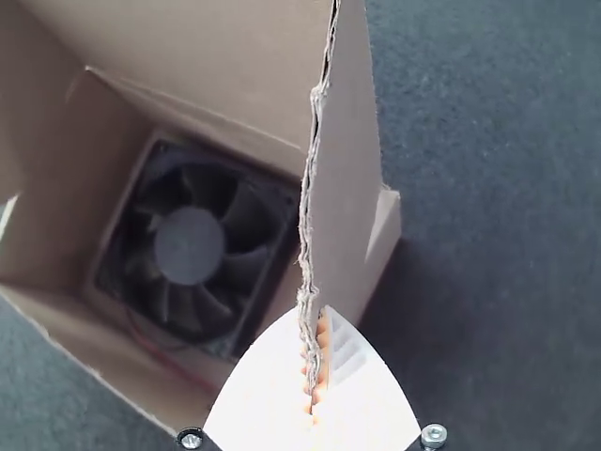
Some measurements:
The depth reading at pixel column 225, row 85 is 7.3 inches.
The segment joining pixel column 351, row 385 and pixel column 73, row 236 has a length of 9.0 inches.
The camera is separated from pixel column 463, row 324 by 10.2 inches.
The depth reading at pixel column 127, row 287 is 10.7 inches.
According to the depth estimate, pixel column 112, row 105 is 10.5 inches from the camera.
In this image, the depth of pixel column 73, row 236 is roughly 11.1 inches.
